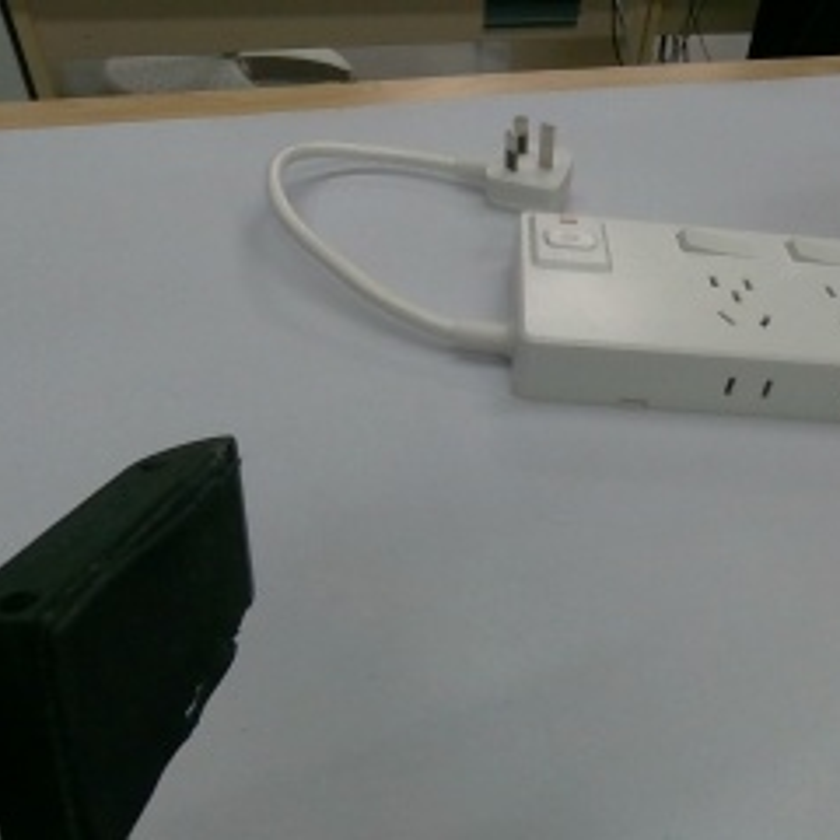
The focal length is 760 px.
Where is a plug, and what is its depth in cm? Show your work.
Location: (530, 173)
Edge pixels: (503, 160), (568, 171)
Apparent size = √((568 − 503)² + (171 − 160)²) = 66 px
Physical size ≈ 3.0 cm
Distance from the camera = focal length × physical size / apparent size = 760 × 3.0 / 66 = 34.5 cm
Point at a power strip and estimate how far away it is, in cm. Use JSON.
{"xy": [694, 320], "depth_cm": 25.5}
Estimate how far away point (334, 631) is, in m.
0.184
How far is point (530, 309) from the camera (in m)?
0.250
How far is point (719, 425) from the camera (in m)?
0.254
